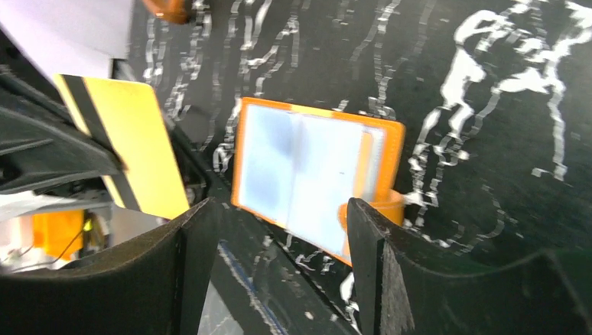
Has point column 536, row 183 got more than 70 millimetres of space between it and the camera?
yes
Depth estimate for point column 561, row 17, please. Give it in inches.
approx. 5.7 inches
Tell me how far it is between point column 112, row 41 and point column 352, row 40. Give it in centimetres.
approx. 55.9 centimetres
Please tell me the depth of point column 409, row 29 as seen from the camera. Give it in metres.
approx. 0.197 metres
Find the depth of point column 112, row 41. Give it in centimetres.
approx. 61.2 centimetres
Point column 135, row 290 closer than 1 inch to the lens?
no
